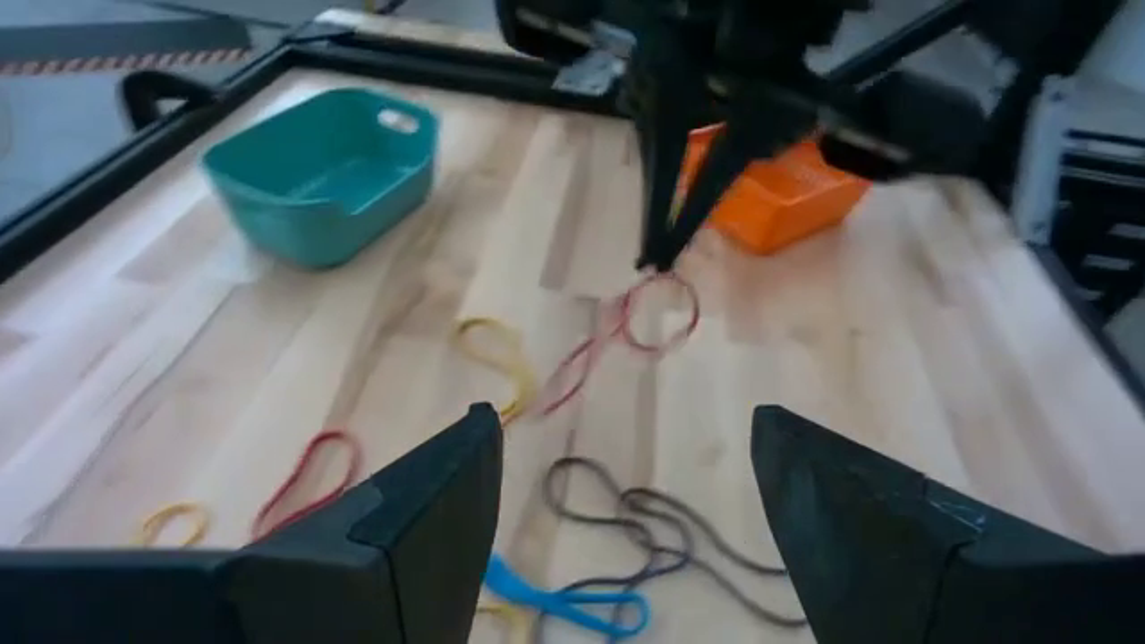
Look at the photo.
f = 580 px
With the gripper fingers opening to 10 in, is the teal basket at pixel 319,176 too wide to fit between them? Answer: no
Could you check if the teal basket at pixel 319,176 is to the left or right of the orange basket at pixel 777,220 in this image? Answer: left
